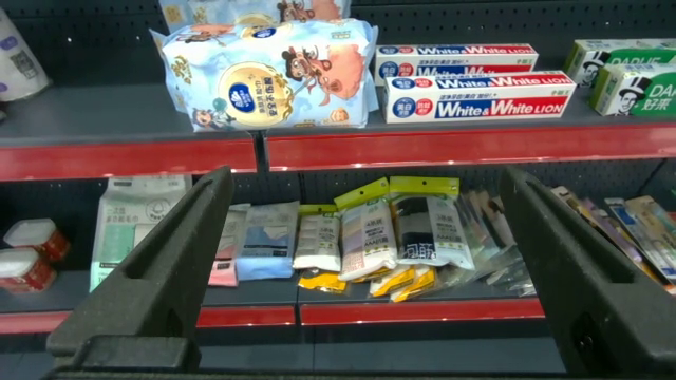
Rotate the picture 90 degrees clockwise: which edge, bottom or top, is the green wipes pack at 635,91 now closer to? bottom
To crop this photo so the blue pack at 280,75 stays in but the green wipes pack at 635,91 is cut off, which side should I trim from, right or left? right
